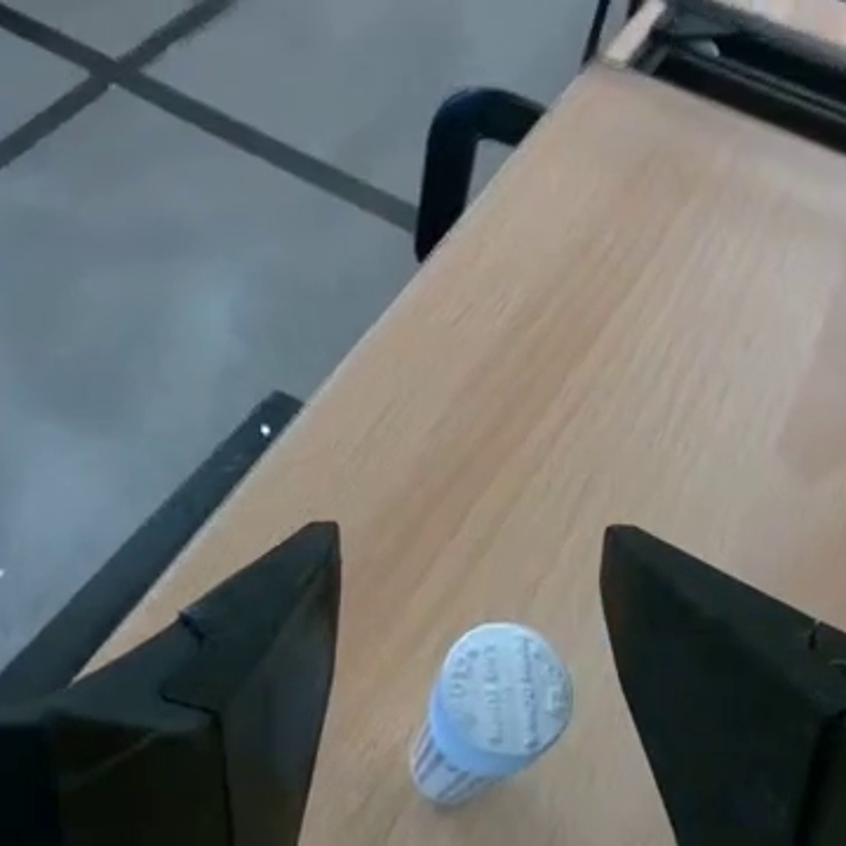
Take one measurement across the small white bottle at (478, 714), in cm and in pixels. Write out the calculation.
Real size ≈ 1.7 cm
Edges: (431, 690), (548, 749)
Size in pixels = √((548 − 431)² + (749 − 690)²) = 131 px
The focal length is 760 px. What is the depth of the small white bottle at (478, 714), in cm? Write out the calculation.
Distance = focal length × real size / size in pixels = 760 × 1.7 / 131 = 9.9 cm
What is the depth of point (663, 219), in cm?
25.3
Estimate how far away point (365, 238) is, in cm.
154.5
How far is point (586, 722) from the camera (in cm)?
17.1
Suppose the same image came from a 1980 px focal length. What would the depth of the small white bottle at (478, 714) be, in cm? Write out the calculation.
Distance = focal length × real size / size in pixels = 1980 × 1.7 / 131 = 25.7 cm
